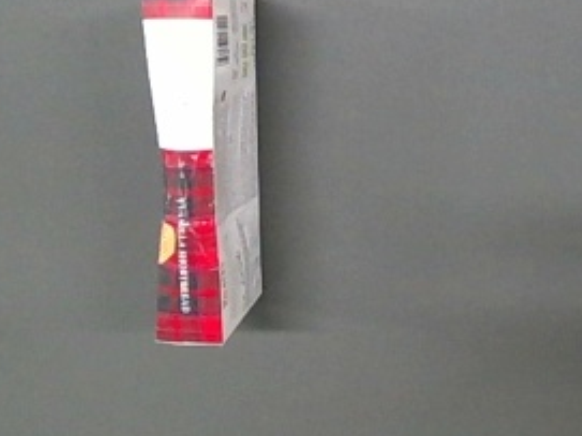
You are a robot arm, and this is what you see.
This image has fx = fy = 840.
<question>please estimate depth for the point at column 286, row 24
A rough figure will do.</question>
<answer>53 centimeters.</answer>
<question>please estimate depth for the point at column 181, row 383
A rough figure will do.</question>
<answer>61 centimeters.</answer>
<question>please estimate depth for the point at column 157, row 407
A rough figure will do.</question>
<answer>62 centimeters.</answer>
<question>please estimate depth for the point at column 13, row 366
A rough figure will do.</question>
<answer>63 centimeters.</answer>
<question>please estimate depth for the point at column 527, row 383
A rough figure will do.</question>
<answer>57 centimeters.</answer>
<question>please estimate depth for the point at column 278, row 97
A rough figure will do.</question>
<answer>55 centimeters.</answer>
